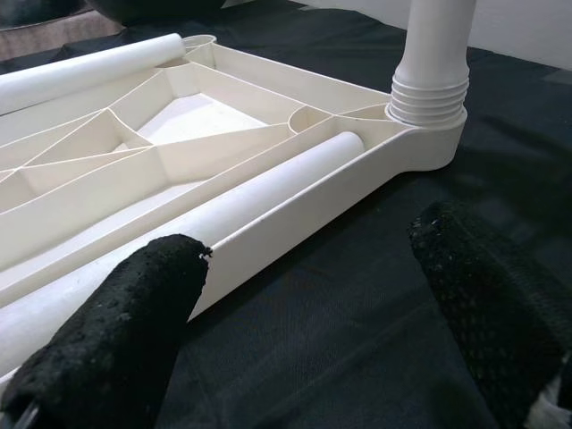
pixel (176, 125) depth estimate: 34.3 centimeters
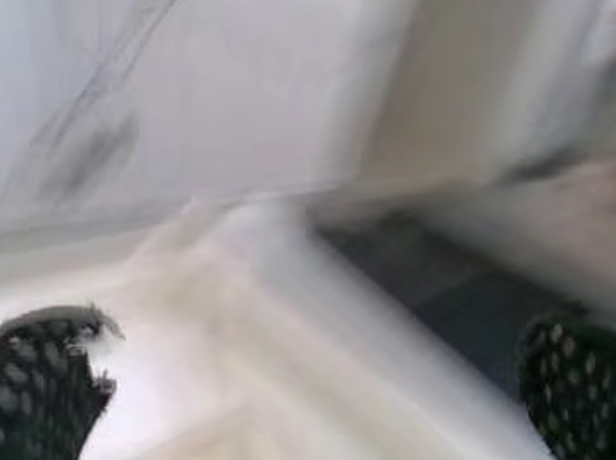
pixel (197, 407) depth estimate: 33.0 centimeters
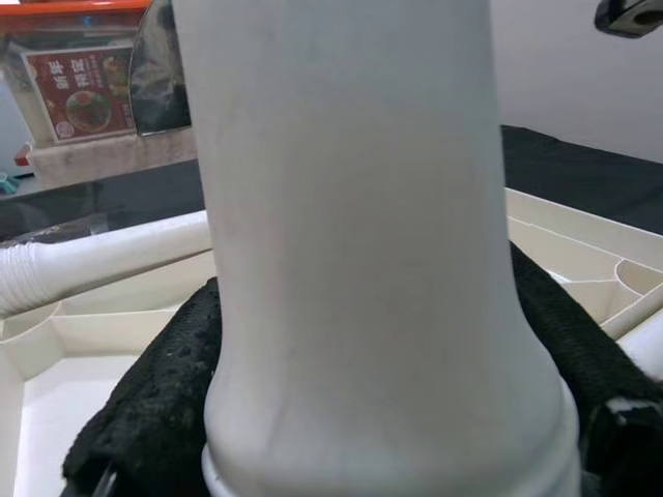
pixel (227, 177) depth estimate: 6.1 centimeters
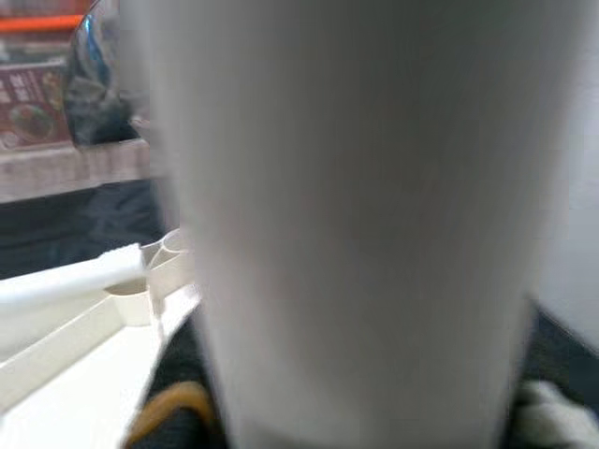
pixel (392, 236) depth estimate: 5.0 centimeters
